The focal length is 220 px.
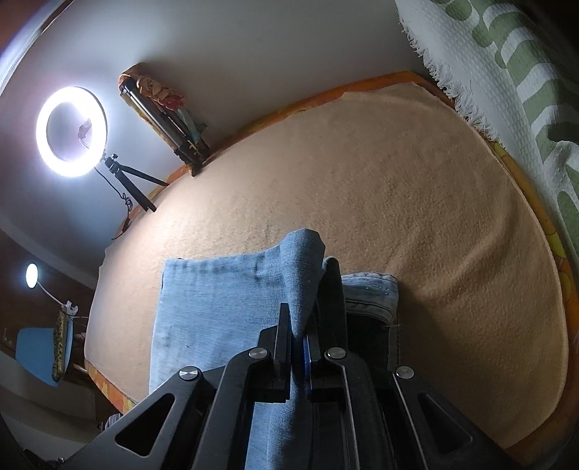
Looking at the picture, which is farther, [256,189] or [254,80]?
[254,80]

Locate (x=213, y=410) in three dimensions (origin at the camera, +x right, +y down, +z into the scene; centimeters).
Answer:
(-2.2, 4.6, 5.2)

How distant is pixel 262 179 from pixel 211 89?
0.301 m

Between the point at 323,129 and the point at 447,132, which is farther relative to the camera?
the point at 323,129

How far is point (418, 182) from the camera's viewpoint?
19.9cm

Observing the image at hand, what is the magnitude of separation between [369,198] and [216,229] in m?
0.218

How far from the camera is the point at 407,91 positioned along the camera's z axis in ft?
0.892

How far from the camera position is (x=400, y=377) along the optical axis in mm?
62

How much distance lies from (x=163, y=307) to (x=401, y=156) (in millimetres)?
338

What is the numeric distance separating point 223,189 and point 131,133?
0.393 meters

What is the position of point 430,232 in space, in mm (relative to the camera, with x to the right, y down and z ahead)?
(127, -18, 174)

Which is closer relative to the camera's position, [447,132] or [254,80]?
[447,132]

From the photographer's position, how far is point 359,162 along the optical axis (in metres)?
0.249

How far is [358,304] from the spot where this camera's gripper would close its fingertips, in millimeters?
48

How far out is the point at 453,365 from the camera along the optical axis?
0.388ft

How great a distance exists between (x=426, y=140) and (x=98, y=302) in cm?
90.9

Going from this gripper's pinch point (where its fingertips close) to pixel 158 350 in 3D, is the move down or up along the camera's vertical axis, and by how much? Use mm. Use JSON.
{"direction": "down", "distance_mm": 81}

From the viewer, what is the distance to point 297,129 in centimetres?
34.9

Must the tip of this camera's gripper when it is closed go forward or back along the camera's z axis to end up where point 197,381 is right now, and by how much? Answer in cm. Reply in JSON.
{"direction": "back", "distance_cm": 6.6}

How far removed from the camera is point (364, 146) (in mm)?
257

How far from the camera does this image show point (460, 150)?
0.606ft

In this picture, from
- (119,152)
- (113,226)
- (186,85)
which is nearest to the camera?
(186,85)

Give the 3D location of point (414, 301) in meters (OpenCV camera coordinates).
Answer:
(0.100, 0.039, 0.157)

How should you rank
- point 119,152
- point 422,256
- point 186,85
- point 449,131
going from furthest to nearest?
point 119,152 > point 186,85 > point 449,131 > point 422,256

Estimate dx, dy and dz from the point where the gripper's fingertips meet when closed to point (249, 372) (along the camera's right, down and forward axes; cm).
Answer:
(-1.5, 0.5, -6.0)

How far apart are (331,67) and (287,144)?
0.233 metres

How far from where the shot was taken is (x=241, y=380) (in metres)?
0.065
